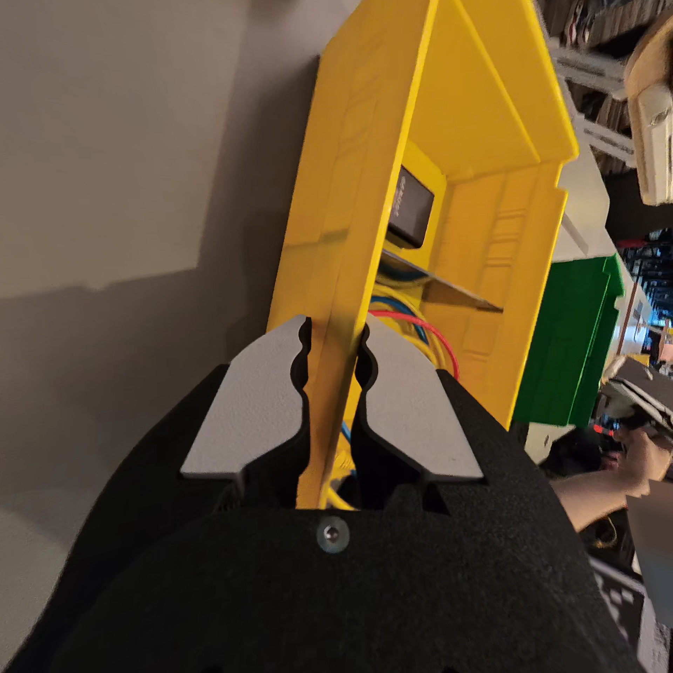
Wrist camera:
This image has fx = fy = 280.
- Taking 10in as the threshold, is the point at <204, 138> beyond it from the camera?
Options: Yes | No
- No
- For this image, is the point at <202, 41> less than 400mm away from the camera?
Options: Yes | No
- Yes
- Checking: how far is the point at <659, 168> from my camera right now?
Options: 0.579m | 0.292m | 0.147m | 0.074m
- 0.292m
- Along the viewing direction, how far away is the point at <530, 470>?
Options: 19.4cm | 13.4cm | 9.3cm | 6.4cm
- 6.4cm
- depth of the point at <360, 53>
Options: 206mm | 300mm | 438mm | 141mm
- 141mm
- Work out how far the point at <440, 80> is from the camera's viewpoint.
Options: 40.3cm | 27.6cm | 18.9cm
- 18.9cm
